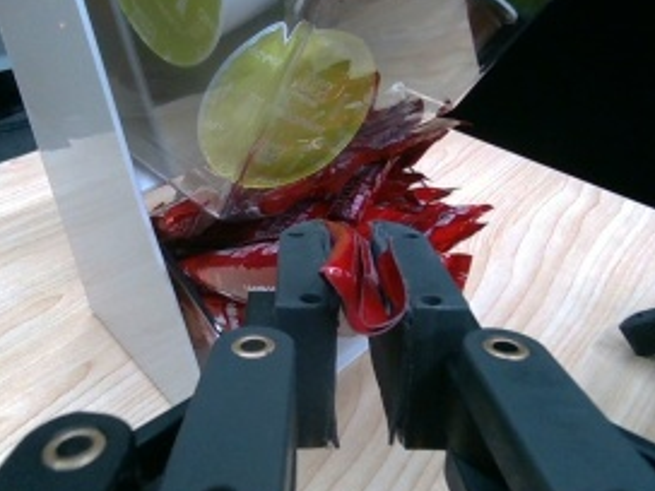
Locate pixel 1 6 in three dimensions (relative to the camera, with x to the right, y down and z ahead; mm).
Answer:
(-118, -87, 180)

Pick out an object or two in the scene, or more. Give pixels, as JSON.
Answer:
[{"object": "red packet", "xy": [362, 280]}]

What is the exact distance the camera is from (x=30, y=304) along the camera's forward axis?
291 mm

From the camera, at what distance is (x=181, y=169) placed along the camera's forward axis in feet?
0.496

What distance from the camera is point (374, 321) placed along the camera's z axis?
0.088 meters

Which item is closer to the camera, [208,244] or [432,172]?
[208,244]

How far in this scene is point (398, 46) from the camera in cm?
13.8

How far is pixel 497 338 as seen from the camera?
0.247 feet

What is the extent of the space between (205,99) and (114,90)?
43 mm

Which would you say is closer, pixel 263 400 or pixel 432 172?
pixel 263 400

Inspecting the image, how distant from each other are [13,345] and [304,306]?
0.254m

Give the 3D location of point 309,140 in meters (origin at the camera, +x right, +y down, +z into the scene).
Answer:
(-0.005, -0.031, 0.152)

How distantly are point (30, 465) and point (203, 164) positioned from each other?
10.2 centimetres

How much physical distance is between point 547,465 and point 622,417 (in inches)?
9.81

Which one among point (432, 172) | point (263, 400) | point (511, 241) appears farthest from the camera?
point (432, 172)

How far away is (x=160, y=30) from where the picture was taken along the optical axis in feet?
0.412

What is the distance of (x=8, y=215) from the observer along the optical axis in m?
0.353

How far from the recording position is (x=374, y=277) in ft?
0.318
